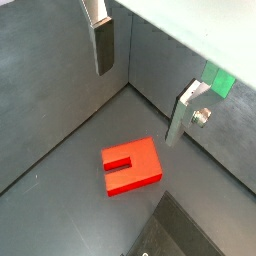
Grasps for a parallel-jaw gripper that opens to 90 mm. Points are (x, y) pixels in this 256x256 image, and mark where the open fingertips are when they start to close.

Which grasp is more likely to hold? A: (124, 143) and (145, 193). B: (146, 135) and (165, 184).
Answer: A

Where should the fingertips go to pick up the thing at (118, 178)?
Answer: [[126, 142], [148, 192]]

